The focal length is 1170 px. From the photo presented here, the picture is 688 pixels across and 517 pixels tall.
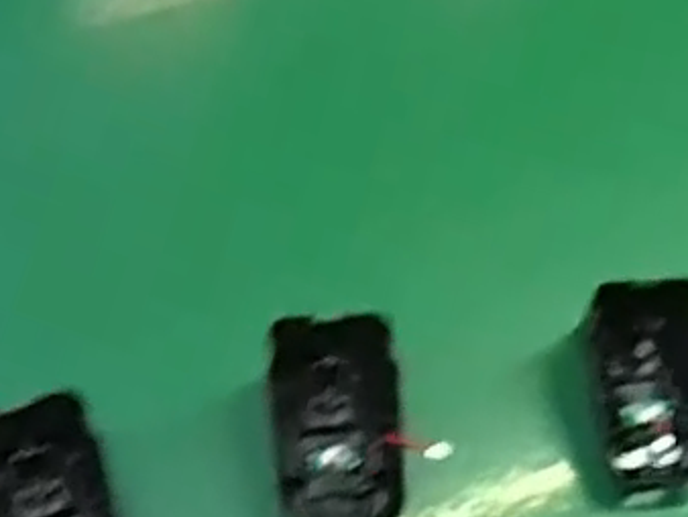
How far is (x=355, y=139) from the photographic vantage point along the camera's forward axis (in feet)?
2.68

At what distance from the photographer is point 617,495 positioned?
425mm

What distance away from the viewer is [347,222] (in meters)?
0.83

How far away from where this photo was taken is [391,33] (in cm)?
81.1

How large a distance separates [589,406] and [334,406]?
0.302ft

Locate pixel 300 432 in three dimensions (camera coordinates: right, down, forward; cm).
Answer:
(-1.5, 5.9, 40.4)

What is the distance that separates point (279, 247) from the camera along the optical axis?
0.80 metres

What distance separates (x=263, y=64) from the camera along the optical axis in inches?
29.98

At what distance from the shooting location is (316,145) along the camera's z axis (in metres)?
0.80

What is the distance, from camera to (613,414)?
426mm

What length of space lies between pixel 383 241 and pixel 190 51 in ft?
0.72

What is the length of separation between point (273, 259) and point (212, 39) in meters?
0.16

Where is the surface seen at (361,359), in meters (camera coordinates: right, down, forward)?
(0.006, 0.034, 0.400)

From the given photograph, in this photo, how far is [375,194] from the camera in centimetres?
84.2

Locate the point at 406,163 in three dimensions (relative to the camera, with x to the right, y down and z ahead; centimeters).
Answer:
(4.5, -7.0, 84.9)

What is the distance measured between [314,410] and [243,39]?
39.2 centimetres

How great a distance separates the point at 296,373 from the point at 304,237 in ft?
1.38

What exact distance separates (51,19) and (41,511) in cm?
36.2
